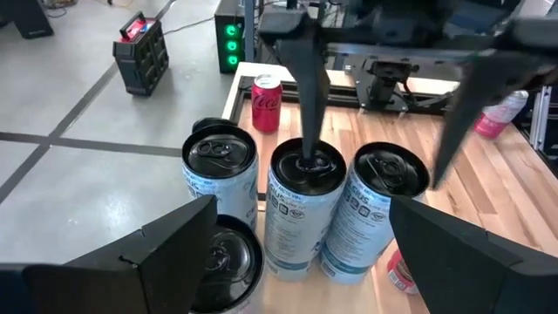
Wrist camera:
Prompt: Is the tall silver printed beverage can @ x=220, y=153 left or right of the gripper, and by how much in cm? Positive means right.
Response: -5.4

Prompt: how much further forward from the fingertips to the black-topped can @ x=388, y=171
Use cm.
Response: 9.1

Prompt: The black-topped can @ x=388, y=171, left of the hand or right of it?
Response: right

Prompt: What's the along-axis gap between the gripper tips and the tall silver printed beverage can @ x=220, y=153 in cm?
Response: 9.7

